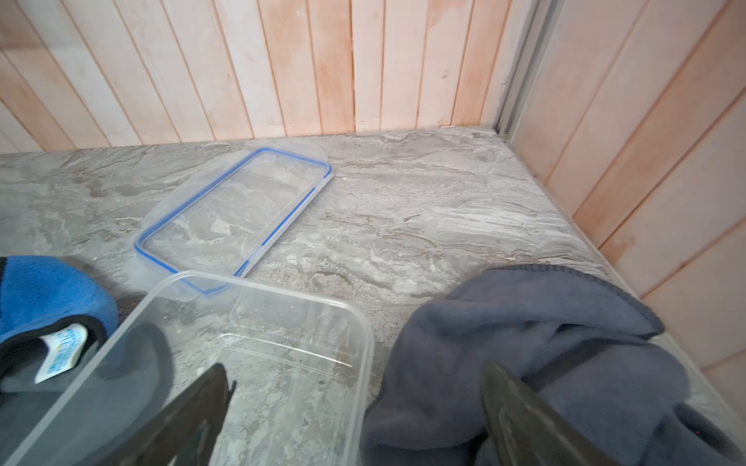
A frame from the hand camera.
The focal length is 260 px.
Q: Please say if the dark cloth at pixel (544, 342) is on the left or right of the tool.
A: Right.
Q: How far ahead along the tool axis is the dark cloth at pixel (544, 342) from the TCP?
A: About 0.050 m.
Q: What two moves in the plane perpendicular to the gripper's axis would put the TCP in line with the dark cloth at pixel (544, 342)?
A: Right: 0.111 m / down: 0.038 m.
